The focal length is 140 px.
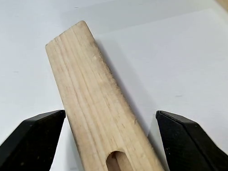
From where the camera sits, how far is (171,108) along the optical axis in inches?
4.38

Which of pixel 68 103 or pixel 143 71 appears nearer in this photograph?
pixel 68 103

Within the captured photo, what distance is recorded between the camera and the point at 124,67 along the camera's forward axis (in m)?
0.14

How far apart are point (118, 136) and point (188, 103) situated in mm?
68

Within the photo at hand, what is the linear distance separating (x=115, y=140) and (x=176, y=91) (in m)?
0.07

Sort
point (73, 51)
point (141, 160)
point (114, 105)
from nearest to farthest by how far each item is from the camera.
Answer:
point (141, 160) → point (114, 105) → point (73, 51)

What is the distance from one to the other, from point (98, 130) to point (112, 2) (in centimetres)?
16.0

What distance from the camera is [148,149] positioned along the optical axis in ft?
0.24

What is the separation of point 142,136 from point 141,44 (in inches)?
3.91

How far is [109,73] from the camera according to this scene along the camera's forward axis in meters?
0.10

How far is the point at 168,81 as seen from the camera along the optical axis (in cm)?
12.3

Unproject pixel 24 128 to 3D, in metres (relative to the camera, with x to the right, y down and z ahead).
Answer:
(-0.042, 0.020, 0.062)

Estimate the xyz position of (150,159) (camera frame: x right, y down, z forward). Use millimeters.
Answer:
(19, 38, 67)

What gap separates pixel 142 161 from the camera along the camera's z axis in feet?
0.22

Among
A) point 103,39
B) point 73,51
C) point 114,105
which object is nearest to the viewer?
point 114,105

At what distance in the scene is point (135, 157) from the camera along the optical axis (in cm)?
7.2

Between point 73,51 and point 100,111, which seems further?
point 73,51

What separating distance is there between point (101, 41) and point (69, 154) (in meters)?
0.12

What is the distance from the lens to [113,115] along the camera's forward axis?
3.51 inches

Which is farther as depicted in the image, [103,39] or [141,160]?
[103,39]

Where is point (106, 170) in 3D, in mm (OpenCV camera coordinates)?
(-4, 48, 73)

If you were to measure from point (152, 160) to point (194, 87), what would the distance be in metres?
0.08

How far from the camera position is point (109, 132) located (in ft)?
0.28
